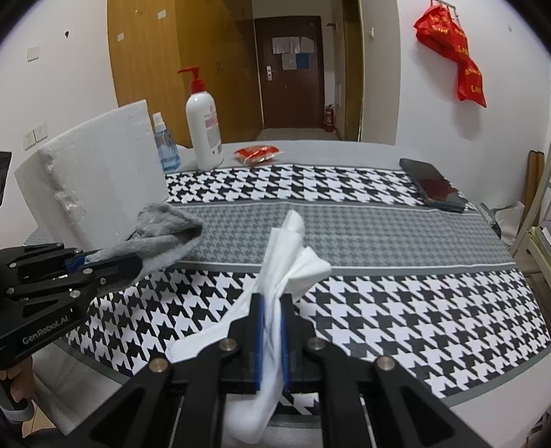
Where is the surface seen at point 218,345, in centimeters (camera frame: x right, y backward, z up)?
(-2.0, -7.0, -4.3)

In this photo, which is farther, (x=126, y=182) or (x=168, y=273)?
(x=126, y=182)

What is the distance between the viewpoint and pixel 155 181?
0.969ft

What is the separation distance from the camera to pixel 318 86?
3160 millimetres

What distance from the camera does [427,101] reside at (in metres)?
0.934

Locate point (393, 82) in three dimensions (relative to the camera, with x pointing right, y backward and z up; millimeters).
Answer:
(692, -1013, 849)

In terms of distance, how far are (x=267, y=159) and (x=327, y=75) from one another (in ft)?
11.696

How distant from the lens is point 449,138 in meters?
1.020

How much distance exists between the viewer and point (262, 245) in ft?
0.743

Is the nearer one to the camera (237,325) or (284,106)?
(237,325)

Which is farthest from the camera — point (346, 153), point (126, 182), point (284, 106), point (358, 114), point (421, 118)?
point (284, 106)

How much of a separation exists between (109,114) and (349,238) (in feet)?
1.009

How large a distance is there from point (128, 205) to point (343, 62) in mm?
2984

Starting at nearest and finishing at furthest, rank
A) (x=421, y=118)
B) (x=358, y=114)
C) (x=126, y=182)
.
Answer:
(x=126, y=182), (x=421, y=118), (x=358, y=114)

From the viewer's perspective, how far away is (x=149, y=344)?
14.0cm

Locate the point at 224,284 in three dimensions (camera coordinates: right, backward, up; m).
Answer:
(-0.044, -0.189, -0.052)

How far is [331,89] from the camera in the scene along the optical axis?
124.27 inches

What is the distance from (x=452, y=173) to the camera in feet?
3.758

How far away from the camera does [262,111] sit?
3529 mm

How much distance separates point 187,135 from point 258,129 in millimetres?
2135

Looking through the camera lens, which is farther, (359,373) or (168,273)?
(168,273)

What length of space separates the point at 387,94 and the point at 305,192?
4.359 feet

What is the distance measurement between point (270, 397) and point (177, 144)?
1.622 m
